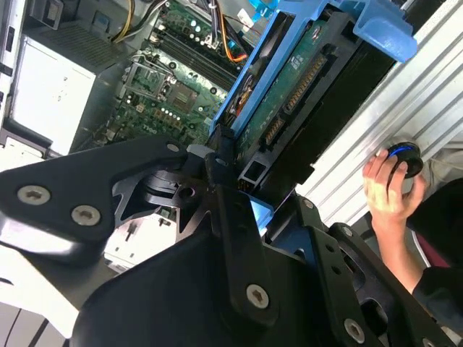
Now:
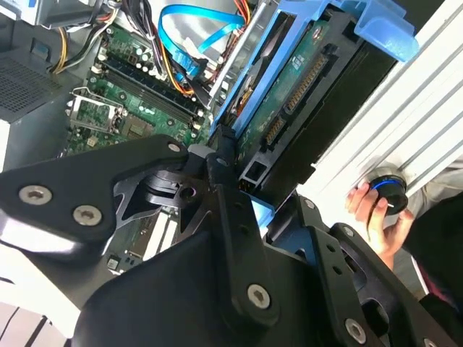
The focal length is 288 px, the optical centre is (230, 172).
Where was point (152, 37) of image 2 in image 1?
[214, 7]
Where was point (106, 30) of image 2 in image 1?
[165, 4]
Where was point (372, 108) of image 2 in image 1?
[392, 81]
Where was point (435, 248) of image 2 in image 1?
[439, 224]
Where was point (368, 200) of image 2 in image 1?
[388, 164]
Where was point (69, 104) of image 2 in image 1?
[127, 70]
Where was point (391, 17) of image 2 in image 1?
moved
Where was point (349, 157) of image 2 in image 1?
[370, 126]
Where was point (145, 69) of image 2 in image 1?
[197, 39]
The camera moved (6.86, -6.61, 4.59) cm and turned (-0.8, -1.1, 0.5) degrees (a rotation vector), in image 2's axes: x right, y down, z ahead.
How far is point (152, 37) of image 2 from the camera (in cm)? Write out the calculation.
Same point in image 1: (214, 7)
Lens distortion: small
With the camera's turn undone = (214, 7) rotated by (0.8, 1.1, -0.5) degrees = (218, 2)
Parallax in x = 218 - 152 = 66 px
Pixels from centre = 218 - 230 = -12 px
Depth = (focal length * move right - pixels from centre * move ahead) / parallax = (288 * 6.86 - (-12) * 4.59) / 66 = (1975.68 - (-55.08)) / 66 = 2030.76 / 66 = 30.8 cm
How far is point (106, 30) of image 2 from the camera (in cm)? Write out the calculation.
Same point in image 1: (165, 4)
Lens distortion: small
With the camera's turn undone = (165, 4) rotated by (0.8, 1.1, -0.5) degrees = (169, 0)
Parallax in x = 169 - 106 = 63 px
Pixels from centre = 169 - 230 = -61 px
Depth = (focal length * move right - pixels from centre * move ahead) / parallax = (288 * 6.86 - (-61) * 4.59) / 63 = (1975.68 - (-279.99)) / 63 = 2255.67 / 63 = 35.8 cm
